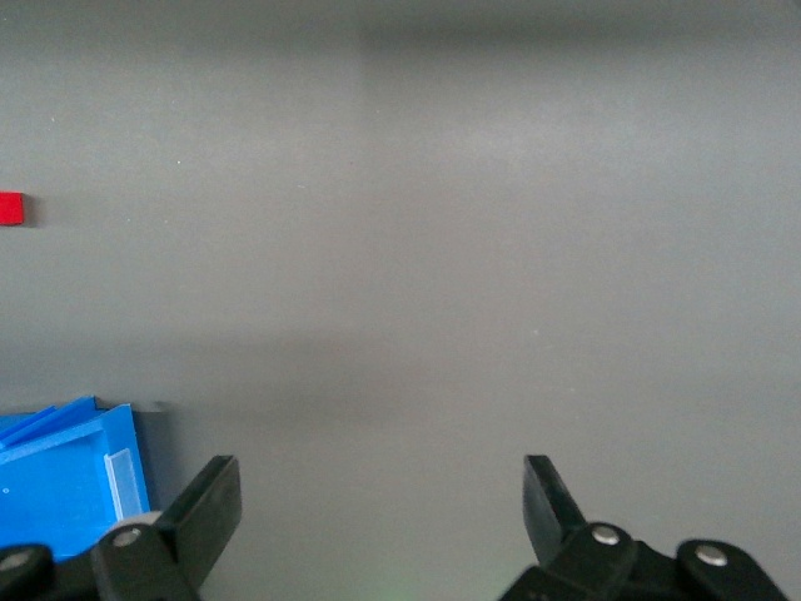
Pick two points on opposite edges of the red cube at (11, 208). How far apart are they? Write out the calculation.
Actual size ~ 3.7 cm
Endpoints: (11, 192), (11, 224)
Size in the image = 224 - 192 = 32 px
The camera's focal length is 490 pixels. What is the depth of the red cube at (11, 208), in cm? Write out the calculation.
Distance from the camera = focal length * actual size / size in the image = 490 * 3.7 / 32 = 56.7 cm
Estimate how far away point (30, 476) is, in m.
0.619
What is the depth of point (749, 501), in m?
0.612
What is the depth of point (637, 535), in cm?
62.6
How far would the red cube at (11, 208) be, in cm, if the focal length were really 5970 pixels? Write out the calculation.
Distance from the camera = focal length * actual size / size in the image = 5970 * 3.7 / 32 = 690.3 cm
